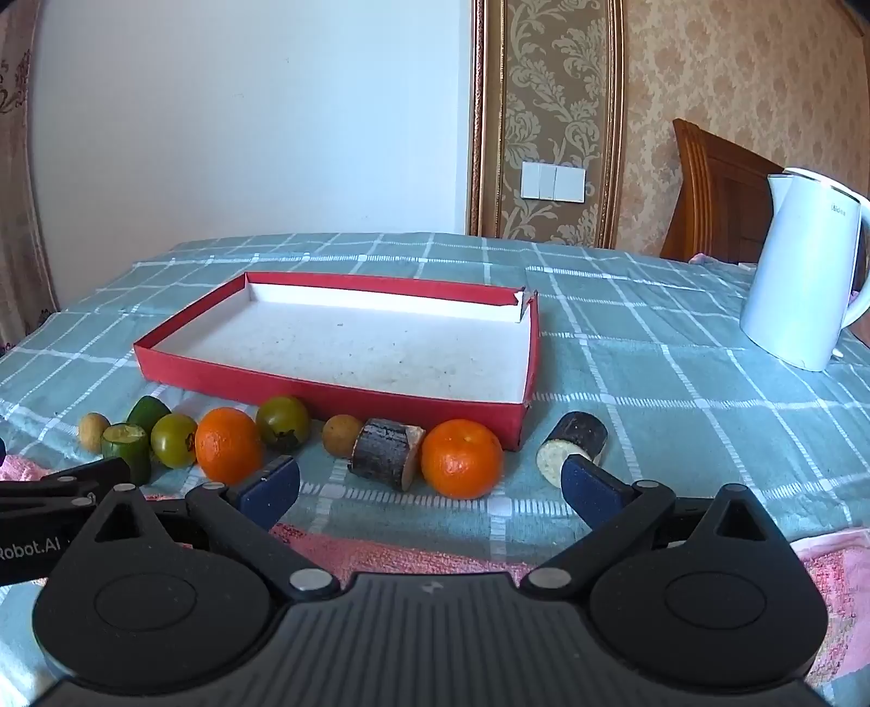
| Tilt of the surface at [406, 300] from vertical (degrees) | 20 |
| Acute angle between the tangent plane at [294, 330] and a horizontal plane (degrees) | 0 |
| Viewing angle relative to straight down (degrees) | 60 |
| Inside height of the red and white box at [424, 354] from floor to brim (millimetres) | 33 |
